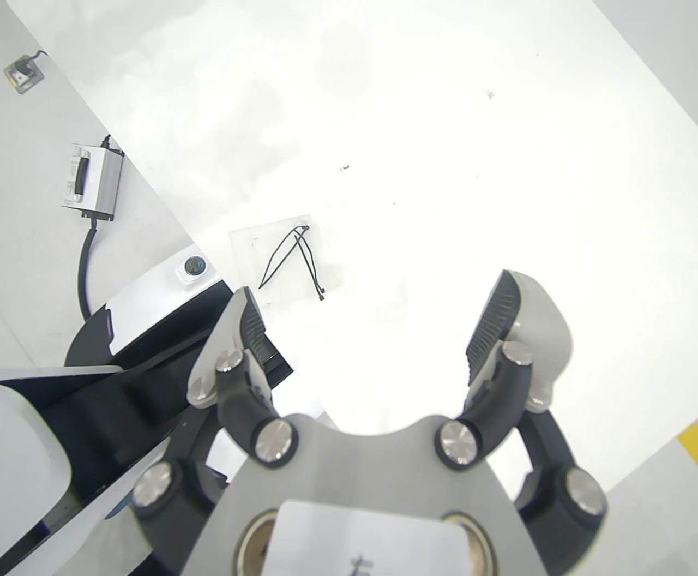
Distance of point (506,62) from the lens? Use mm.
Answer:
about 310 millimetres
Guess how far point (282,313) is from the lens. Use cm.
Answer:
about 30.5 centimetres
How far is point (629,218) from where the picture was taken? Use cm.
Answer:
about 30.4 centimetres
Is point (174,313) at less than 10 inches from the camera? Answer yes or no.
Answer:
no
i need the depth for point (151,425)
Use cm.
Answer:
about 51.4 centimetres
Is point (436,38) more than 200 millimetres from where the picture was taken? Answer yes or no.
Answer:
yes
